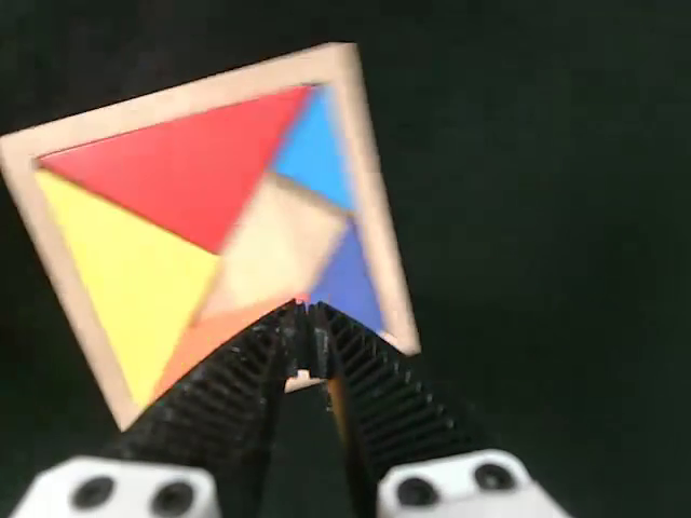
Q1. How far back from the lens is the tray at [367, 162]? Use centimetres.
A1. Approximately 17.8 centimetres.

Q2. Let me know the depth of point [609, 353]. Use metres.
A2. Approximately 0.210 metres.

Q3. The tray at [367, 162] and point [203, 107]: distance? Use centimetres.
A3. Approximately 6.0 centimetres.

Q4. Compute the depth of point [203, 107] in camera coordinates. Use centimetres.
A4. Approximately 16.6 centimetres.

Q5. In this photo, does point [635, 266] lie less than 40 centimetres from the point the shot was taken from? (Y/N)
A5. Y.

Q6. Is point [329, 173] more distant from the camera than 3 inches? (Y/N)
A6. Y.

